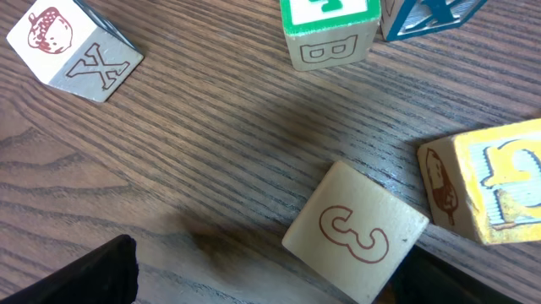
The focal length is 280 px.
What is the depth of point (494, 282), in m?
0.094
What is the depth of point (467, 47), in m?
0.103
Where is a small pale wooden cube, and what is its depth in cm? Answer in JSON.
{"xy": [356, 229], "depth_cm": 7.6}
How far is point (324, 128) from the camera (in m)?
0.110
